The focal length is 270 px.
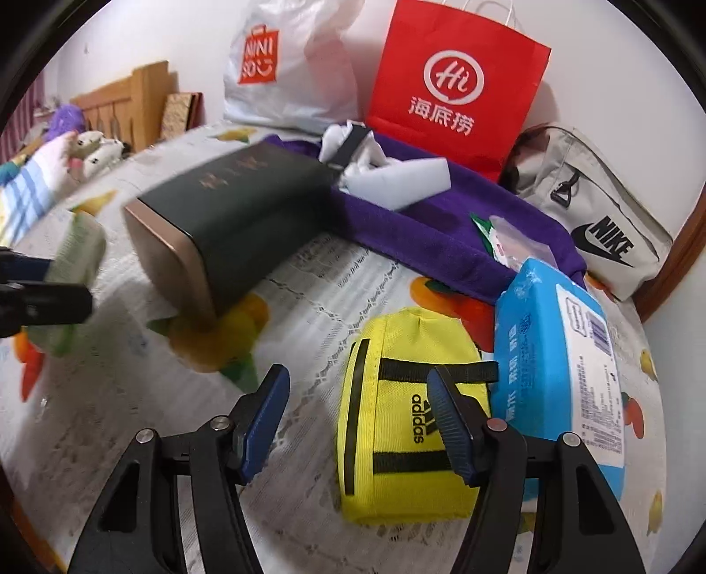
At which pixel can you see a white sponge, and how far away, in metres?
(411, 181), 0.192 metres

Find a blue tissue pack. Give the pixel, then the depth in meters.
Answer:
[561, 375], 0.098 meters

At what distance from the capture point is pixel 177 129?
1.795ft

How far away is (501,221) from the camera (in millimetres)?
271

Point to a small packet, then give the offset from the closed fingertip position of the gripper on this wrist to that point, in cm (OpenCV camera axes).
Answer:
[512, 239], offset (16.3, -10.2, 12.3)

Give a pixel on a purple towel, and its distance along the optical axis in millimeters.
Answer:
[441,234], 183 millimeters

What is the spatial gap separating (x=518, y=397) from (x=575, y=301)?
80 millimetres

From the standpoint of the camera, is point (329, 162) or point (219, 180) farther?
point (329, 162)

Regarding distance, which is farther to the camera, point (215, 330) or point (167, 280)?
point (215, 330)

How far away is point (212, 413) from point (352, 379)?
71mm

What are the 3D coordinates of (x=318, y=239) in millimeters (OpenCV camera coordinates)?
(-32, -47, 206)

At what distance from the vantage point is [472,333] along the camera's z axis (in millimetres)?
180

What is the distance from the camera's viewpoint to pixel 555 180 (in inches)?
11.53

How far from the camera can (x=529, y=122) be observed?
33.4cm

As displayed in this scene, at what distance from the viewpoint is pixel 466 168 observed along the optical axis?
316 mm

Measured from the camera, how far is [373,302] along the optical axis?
0.583 feet

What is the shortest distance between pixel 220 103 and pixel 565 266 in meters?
0.824

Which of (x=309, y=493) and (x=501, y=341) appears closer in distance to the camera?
(x=309, y=493)

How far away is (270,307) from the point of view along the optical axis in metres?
0.156

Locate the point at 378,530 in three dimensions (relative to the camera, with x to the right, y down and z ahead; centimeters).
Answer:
(0.9, 10.3, 8.9)

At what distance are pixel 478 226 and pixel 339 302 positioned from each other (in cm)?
18.9
